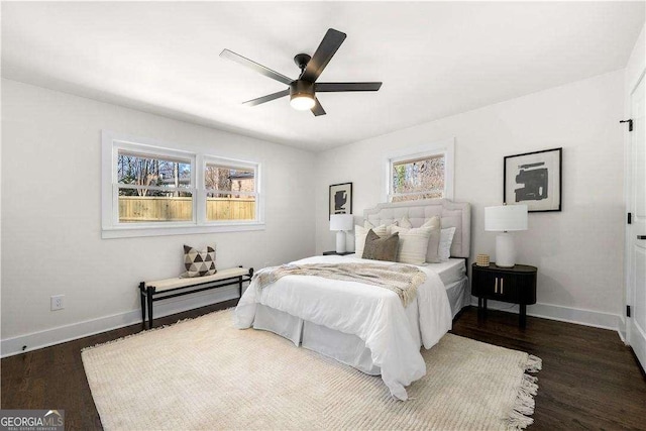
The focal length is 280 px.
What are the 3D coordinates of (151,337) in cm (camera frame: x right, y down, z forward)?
(-174, 124, 289)

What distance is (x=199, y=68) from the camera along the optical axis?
8.39 ft

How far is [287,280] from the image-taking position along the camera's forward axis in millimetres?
2658

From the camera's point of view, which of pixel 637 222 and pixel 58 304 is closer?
pixel 637 222

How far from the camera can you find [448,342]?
2.63m

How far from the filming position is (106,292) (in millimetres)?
3195

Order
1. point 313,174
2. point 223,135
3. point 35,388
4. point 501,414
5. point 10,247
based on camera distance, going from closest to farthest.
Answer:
point 501,414
point 35,388
point 10,247
point 223,135
point 313,174

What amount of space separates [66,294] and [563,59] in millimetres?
5302

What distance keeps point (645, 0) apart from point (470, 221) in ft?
7.80

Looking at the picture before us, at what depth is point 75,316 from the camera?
2982 mm

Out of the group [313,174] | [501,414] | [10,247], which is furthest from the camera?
[313,174]

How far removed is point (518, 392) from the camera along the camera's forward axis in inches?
73.7

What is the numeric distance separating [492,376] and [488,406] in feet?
1.23

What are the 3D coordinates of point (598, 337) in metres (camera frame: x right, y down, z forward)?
(2.57, 1.14, 2.65)

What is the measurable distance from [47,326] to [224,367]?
204 centimetres

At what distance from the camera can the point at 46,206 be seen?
2840 mm

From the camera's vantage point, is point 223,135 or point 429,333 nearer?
point 429,333

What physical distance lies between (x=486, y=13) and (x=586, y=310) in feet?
9.94

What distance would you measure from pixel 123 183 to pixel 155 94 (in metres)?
1.18

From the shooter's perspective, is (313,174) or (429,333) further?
(313,174)

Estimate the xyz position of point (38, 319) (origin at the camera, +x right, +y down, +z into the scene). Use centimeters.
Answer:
(-278, 102, 277)

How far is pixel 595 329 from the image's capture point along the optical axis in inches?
111

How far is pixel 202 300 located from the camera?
397 centimetres
